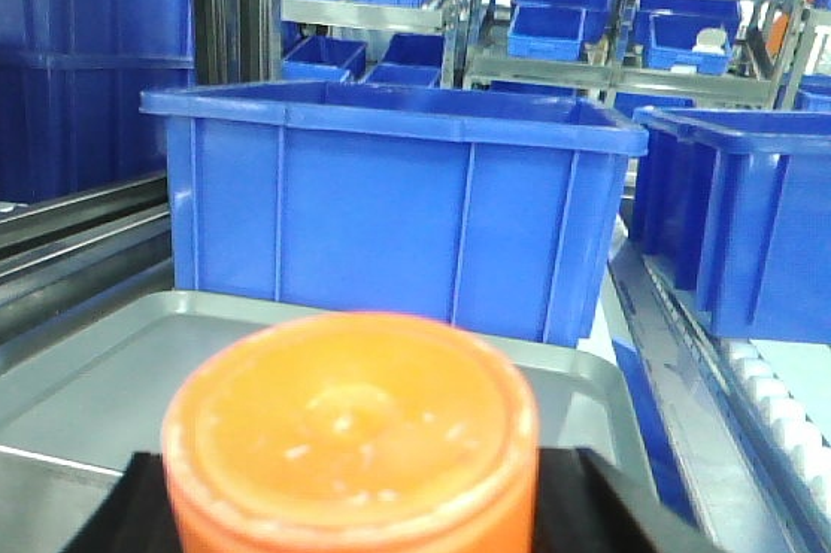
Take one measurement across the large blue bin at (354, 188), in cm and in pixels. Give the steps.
Real size ≈ 32.3 cm
Endpoints: (167, 161), (610, 227)
Apparent size = √((610 - 167)² + (227 - 161)²) = 448 px
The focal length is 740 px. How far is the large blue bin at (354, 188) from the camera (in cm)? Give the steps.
Depth = focal length × real size / apparent size = 740 × 32.3 / 448 = 53.4 cm
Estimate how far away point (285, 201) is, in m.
0.545
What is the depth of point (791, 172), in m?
0.584
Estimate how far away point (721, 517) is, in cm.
33.9
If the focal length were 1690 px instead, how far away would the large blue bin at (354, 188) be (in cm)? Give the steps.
Depth = focal length × real size / apparent size = 1690 × 32.3 / 448 = 121.8 cm
